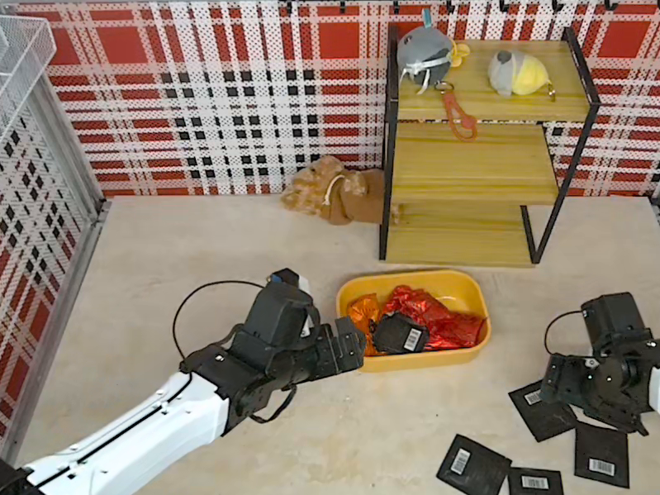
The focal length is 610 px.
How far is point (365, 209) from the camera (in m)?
1.10
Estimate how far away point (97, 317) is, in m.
1.07
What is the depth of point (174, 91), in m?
1.09
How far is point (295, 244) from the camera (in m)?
1.16
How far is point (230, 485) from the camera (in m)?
0.86
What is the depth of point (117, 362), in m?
1.00
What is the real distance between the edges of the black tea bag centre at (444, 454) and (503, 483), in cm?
9.2
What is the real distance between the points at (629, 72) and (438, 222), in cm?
43.1
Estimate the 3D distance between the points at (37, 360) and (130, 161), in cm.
42.3
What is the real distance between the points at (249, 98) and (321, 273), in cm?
34.7
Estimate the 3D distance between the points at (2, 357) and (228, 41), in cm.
63.3
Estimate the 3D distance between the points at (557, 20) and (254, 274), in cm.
68.2
